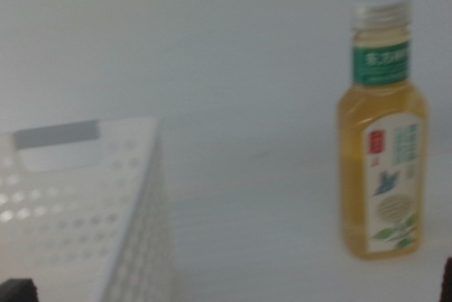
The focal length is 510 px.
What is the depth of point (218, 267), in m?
0.481
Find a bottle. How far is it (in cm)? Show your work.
Position in the image: (381, 104)
Edge pixels: (338, 126), (427, 126)
Size in pixels = 427 - 338 = 89 px
True size ~ 6.4 cm
Distance = focal length * true size / size in pixels = 510 * 6.4 / 89 = 36.7 cm
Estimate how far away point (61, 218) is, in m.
0.444
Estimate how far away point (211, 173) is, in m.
0.623
